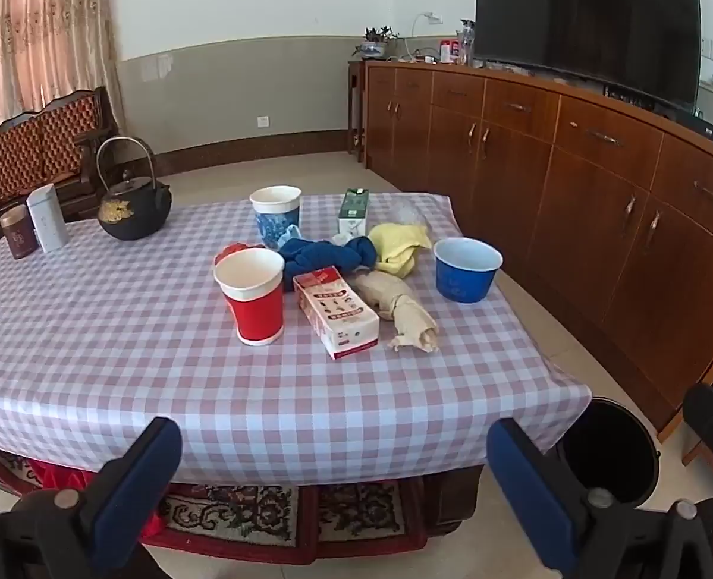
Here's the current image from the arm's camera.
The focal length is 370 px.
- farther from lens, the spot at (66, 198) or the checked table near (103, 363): The spot at (66, 198)
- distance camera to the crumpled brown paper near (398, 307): 36.0 centimeters
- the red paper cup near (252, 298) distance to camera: 31.8 centimeters
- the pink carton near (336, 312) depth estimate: 35.6 centimeters
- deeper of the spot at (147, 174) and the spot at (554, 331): The spot at (147, 174)
